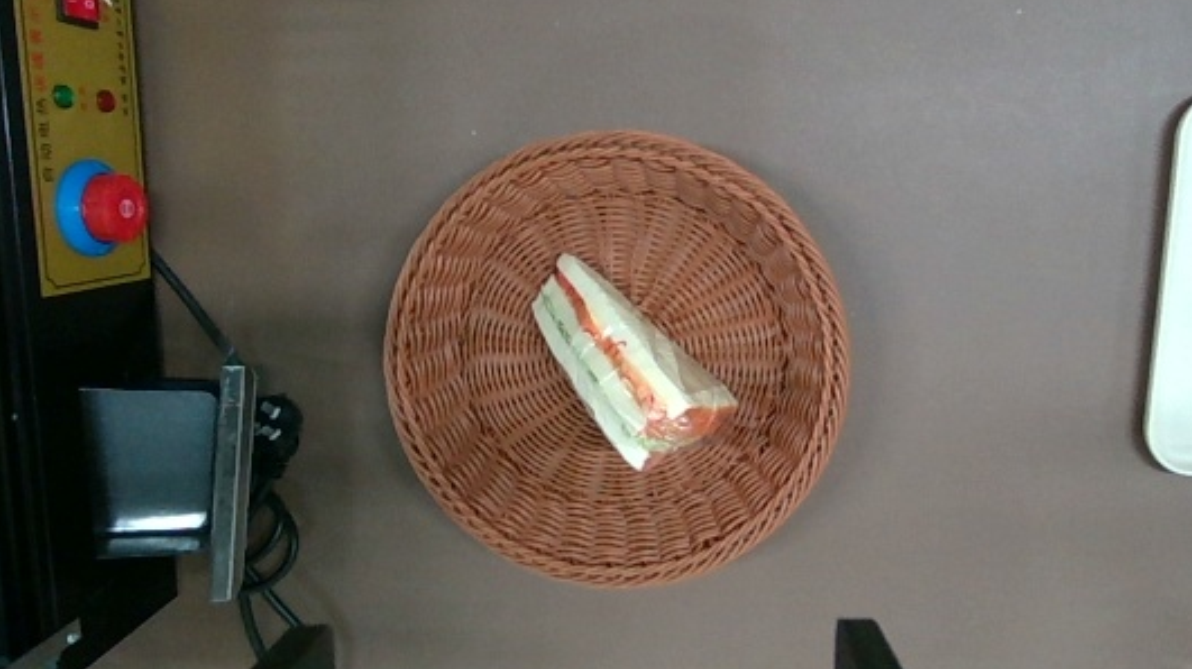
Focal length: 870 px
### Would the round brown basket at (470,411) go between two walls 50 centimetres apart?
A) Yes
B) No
A) Yes

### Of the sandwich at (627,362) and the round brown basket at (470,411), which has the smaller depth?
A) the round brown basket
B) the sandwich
B) the sandwich

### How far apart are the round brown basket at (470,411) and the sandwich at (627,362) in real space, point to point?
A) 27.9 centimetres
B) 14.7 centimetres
B) 14.7 centimetres

